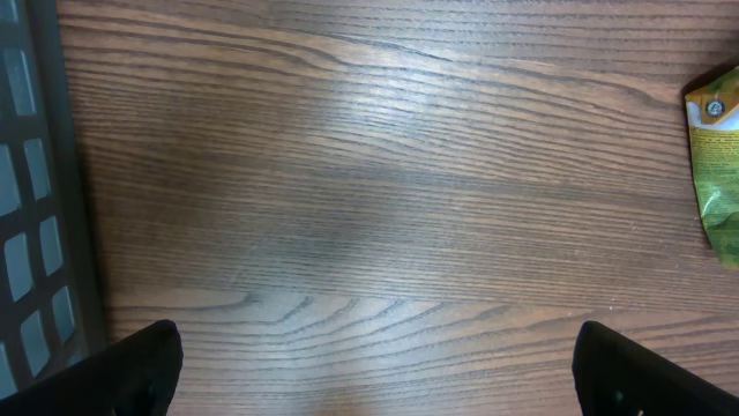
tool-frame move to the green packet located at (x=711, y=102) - 21 centimetres right / 3 centimetres up / 17 centimetres forward.
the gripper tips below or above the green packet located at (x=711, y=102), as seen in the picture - Below.
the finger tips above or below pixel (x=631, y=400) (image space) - Above.
